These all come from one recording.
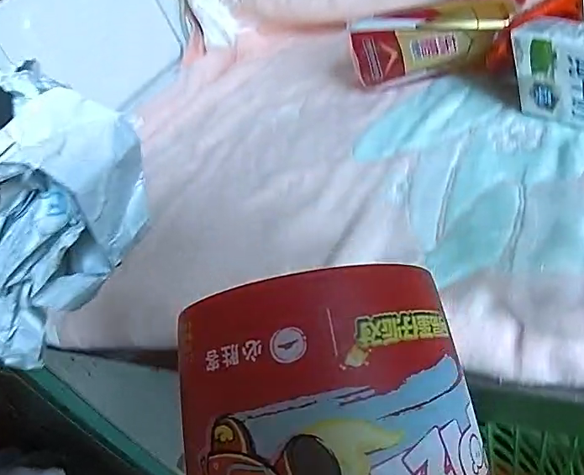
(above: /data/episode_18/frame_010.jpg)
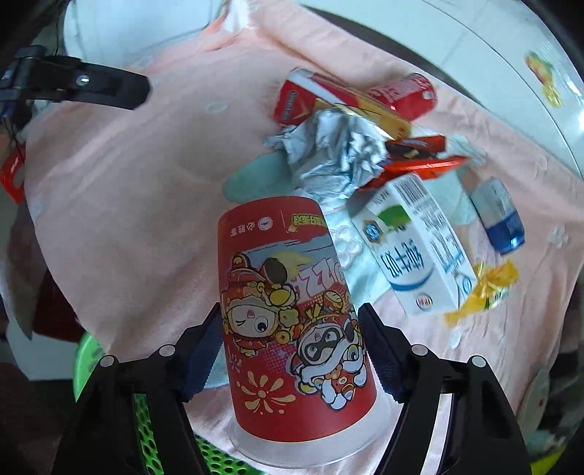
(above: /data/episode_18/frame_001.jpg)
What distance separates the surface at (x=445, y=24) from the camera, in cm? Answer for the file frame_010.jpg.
Roughly 38.5 cm.
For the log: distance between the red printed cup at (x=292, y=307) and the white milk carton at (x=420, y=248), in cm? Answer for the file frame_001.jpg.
About 11.0 cm, straight-line.
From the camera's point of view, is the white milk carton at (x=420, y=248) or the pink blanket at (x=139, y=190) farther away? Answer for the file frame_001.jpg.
The pink blanket, I'd say.
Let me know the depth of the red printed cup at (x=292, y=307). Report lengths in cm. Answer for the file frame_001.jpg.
Depth: 7.9 cm.
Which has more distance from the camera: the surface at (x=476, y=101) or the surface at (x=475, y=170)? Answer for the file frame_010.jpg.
Looks like the surface at (x=476, y=101).
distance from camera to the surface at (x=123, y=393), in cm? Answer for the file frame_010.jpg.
Looks like 61.6 cm.
